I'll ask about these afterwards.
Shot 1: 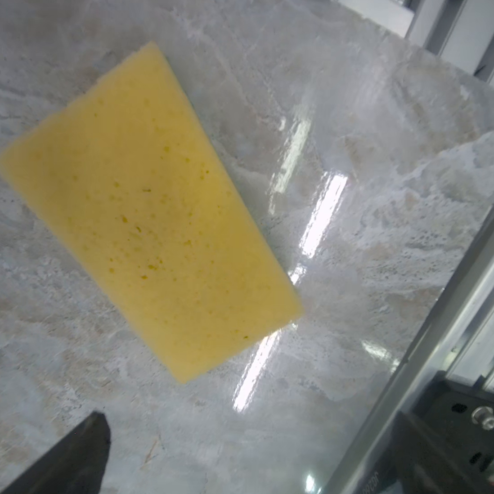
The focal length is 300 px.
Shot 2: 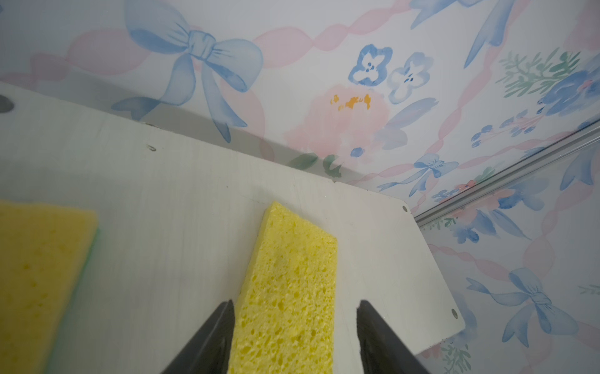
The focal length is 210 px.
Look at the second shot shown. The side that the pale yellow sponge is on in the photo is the left.
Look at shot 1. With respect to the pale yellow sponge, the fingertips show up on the right side of the frame.
